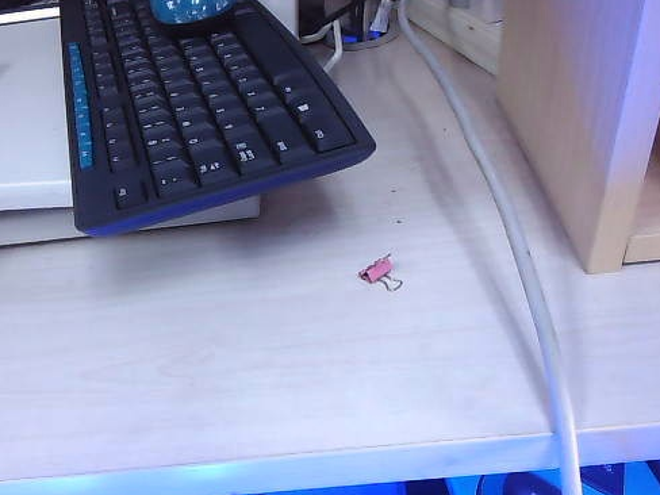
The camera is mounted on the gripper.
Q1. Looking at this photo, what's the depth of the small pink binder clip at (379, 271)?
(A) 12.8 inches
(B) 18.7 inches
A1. A

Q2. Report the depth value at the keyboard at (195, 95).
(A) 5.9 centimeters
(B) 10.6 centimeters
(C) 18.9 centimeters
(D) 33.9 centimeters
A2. D

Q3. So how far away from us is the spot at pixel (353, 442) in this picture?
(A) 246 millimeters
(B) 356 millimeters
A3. A

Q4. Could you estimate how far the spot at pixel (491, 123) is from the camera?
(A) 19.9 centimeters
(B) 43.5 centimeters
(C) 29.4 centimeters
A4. B

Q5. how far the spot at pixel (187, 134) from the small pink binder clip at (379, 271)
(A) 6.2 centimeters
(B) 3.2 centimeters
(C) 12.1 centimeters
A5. C

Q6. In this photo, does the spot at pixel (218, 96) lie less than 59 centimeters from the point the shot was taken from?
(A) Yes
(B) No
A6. A

